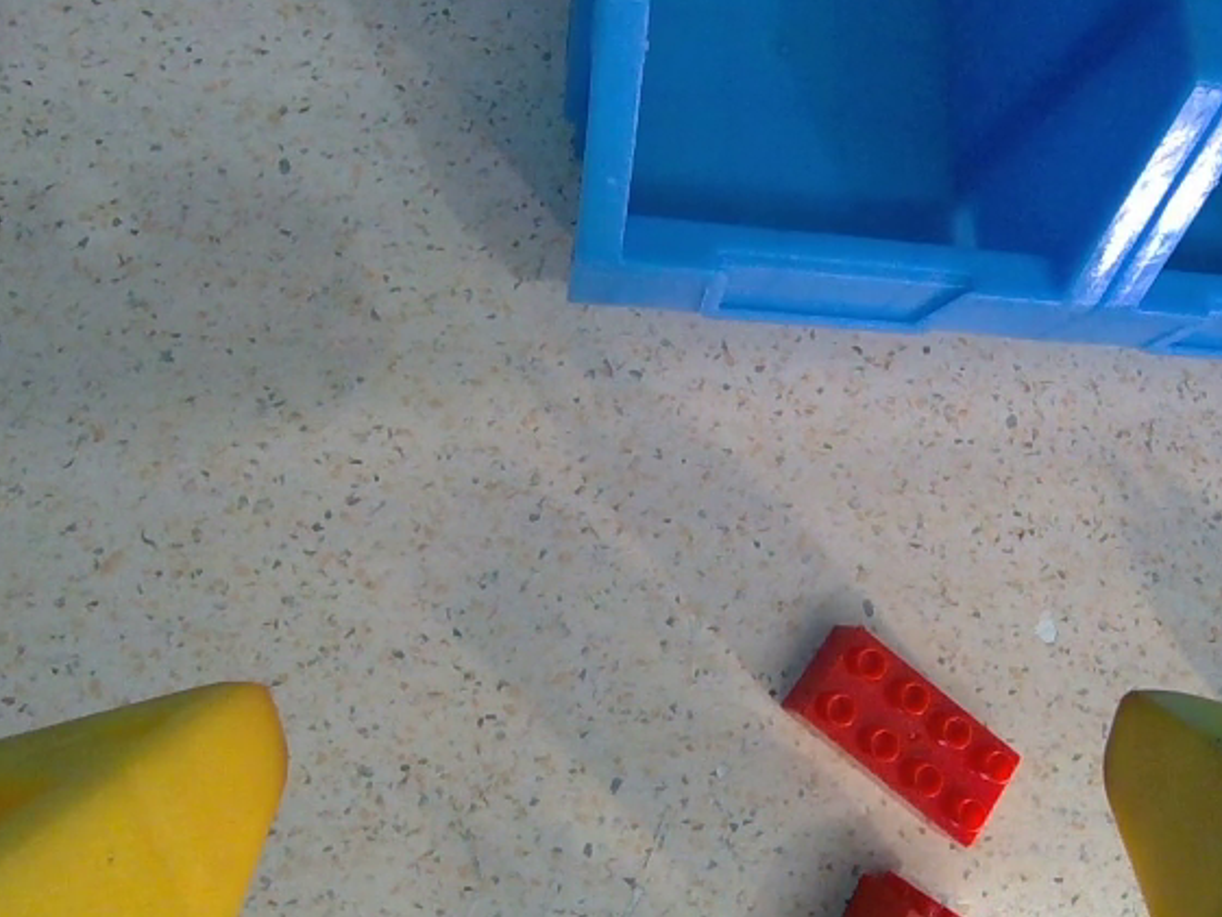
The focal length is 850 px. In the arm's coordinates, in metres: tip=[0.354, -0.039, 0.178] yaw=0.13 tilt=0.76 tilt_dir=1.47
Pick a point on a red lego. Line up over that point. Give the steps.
Red lego: at (861, 695)
Going straight down, the gripper lands at: (573, 681)
Offset right in the image ≈ 0.081 m
Offset up in the image ≈ -0.004 m
Image right, in the arm's axes = (cos(yaw), sin(yaw)) = (cos(0.13), sin(0.13)) = (0.992, 0.130)
Image up, in the arm's axes = (-sin(yaw), cos(yaw)) = (-0.130, 0.992)
Move = offset right × image right + offset up × image up = 0.081 × (0.992, 0.130) + (-0.004) × (-0.130, 0.992) = (0.081, 0.007) m
Goal = tip + move = (0.354, -0.039) + (0.081, 0.007) = (0.435, -0.032) m
Length of the move = √(0.081² + 0.007²) = 0.081 m
Already lined up (within 0.02 m)? 0.081 ≥ 0.02, so no
